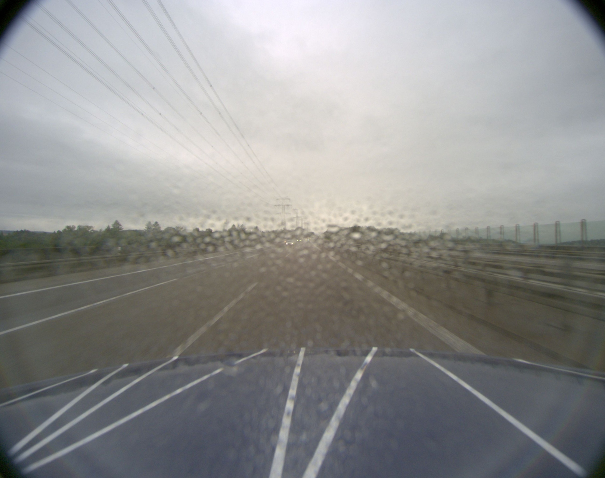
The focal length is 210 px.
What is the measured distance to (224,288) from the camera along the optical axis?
7559mm

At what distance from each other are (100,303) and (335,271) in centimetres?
887

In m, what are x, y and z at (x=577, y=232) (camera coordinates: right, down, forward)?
(25.94, -0.83, 20.16)

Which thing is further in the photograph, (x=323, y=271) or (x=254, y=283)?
(x=323, y=271)

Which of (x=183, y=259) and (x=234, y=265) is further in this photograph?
(x=183, y=259)

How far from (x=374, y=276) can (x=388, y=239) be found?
61.0 meters

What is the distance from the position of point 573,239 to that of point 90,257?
135 feet

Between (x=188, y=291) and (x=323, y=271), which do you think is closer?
(x=188, y=291)

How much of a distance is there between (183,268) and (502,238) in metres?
36.5

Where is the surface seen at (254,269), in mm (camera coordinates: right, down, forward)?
(-2874, 1628, 12346)

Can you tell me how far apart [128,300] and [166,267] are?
31.1ft

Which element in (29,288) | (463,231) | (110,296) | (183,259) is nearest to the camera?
(110,296)

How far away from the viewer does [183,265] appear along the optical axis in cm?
1566

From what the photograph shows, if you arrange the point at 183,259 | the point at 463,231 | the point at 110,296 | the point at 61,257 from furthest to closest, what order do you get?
the point at 463,231, the point at 183,259, the point at 61,257, the point at 110,296

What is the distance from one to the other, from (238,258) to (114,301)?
14.1 m

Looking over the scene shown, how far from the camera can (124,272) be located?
40.8 ft

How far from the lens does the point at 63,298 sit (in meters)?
6.80

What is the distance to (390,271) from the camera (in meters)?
9.91

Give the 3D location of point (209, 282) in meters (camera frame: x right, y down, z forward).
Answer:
(-3.81, 1.68, 8.61)

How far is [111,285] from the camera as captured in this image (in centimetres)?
863

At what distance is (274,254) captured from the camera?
2357 cm

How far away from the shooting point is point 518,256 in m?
23.5

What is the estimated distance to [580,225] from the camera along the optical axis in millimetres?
19682
